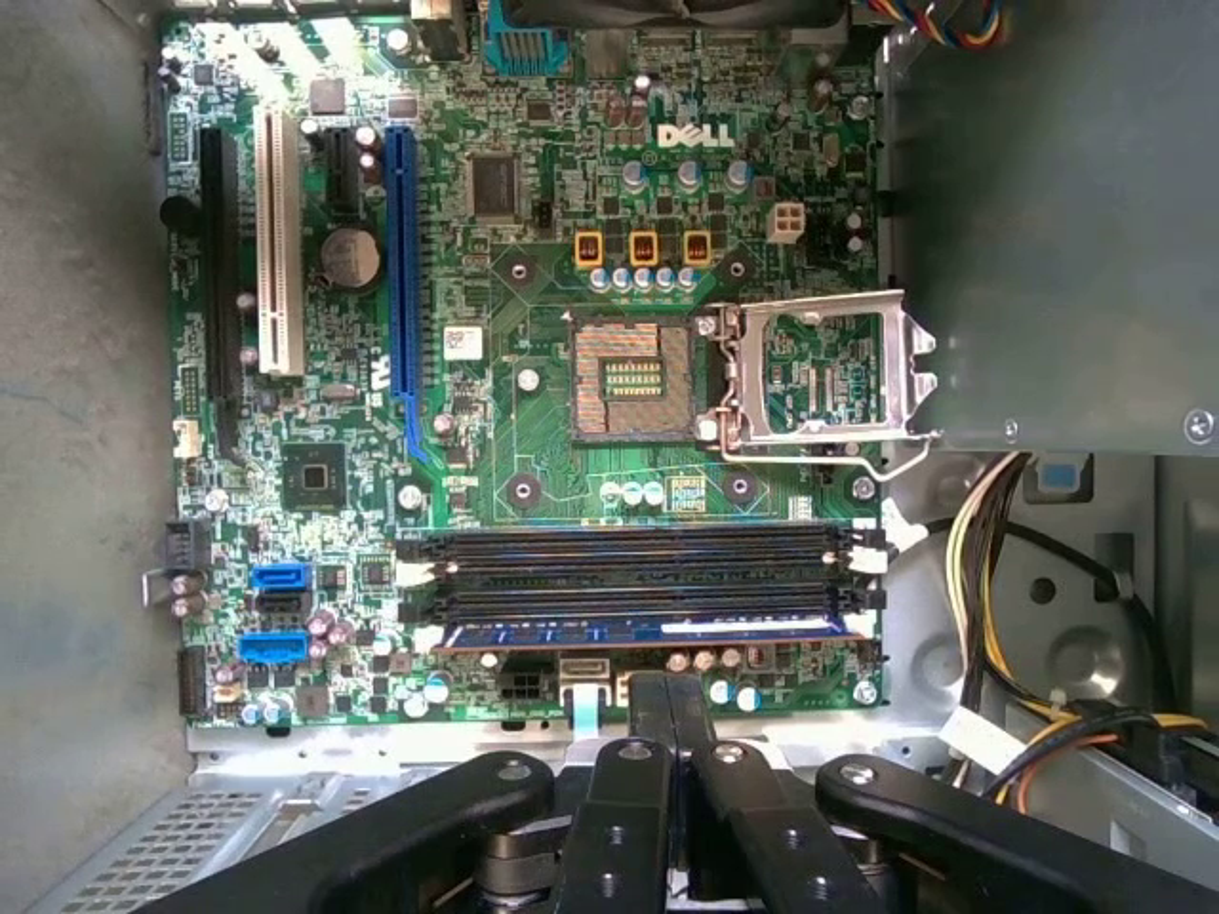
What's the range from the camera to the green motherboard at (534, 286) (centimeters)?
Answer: 25.8
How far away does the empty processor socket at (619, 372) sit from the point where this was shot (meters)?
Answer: 0.259
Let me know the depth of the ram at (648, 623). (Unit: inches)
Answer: 9.7
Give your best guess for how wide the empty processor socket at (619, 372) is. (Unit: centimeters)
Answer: 4.1
